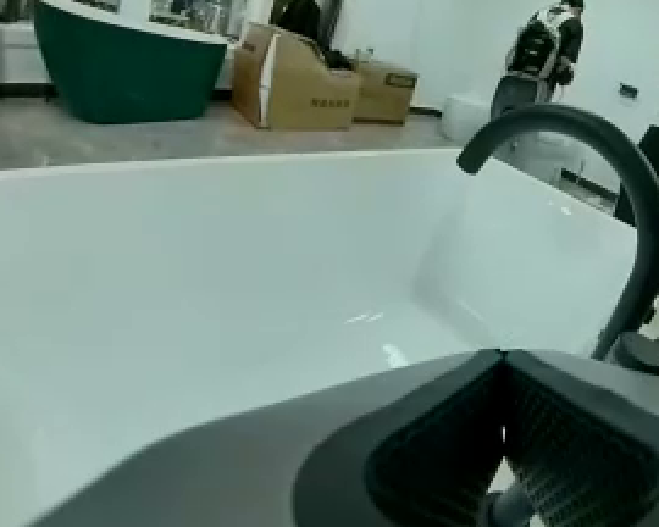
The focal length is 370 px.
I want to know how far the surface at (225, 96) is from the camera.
It's about 2.89 meters away.
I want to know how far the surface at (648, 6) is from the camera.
It's about 1.79 meters away.
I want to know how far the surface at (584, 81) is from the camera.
It's about 2.51 meters away.
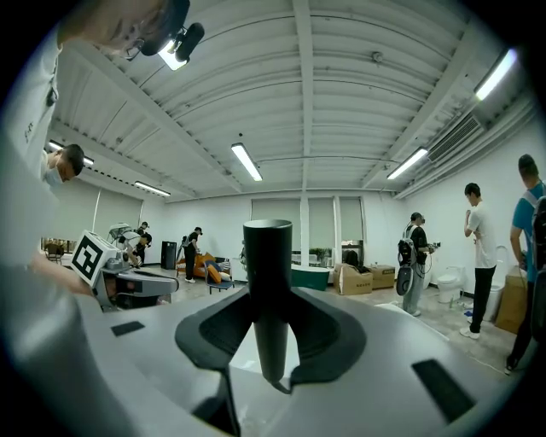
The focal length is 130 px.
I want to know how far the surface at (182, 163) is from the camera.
It's about 2.38 meters away.
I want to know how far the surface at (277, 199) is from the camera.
It's about 3.81 meters away.
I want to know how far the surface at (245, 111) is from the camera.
It's about 1.37 meters away.
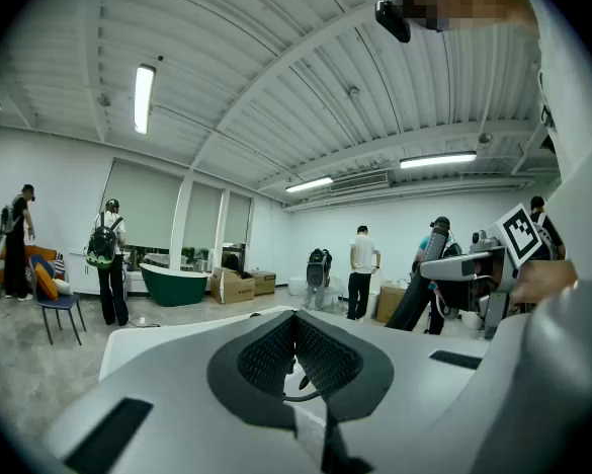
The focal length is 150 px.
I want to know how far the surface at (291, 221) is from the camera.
It's about 4.94 meters away.
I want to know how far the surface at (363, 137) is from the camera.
It's about 1.95 meters away.
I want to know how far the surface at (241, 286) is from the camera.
It's about 2.90 meters away.
